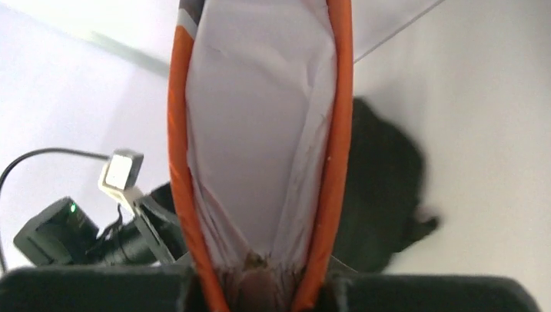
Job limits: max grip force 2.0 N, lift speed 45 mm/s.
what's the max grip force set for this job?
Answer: 2.0 N
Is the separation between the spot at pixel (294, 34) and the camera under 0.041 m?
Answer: No.
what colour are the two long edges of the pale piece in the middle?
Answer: orange
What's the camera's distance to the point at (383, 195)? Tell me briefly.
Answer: The point at (383, 195) sits about 0.416 m away.
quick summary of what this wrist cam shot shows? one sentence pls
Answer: A long, pale, wrinkled piece with coloured edging fills the middle of the view, with a blurry dark shape behind it and some black hardware at the left against a pale background.
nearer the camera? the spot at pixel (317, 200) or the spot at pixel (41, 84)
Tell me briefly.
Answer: Looks like the spot at pixel (317, 200).
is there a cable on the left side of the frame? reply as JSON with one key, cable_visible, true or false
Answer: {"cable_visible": true}
